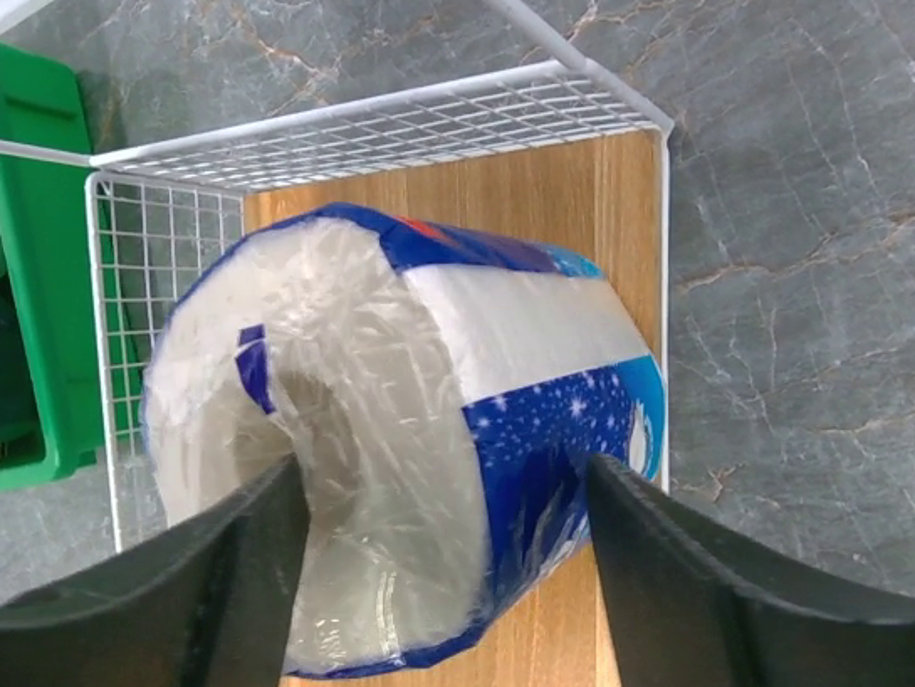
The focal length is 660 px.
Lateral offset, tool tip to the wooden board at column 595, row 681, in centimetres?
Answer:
right 5
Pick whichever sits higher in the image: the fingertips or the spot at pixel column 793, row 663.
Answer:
the fingertips
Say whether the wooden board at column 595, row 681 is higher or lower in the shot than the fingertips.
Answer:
lower
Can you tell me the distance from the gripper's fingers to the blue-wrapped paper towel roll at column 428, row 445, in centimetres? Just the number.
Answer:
3
